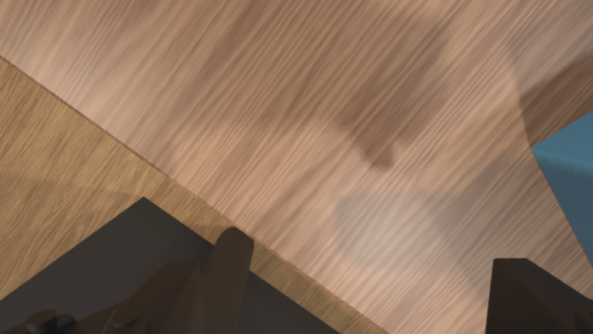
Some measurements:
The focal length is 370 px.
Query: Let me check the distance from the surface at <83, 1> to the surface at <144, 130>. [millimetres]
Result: 52 mm.
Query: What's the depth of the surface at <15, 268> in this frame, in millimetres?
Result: 893 mm.
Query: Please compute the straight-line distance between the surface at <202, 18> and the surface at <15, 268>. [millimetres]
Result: 1040 mm.
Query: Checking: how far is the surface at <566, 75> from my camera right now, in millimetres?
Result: 146 mm.
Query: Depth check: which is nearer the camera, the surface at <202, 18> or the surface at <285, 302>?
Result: The surface at <202, 18>.
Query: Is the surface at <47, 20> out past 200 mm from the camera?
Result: No.
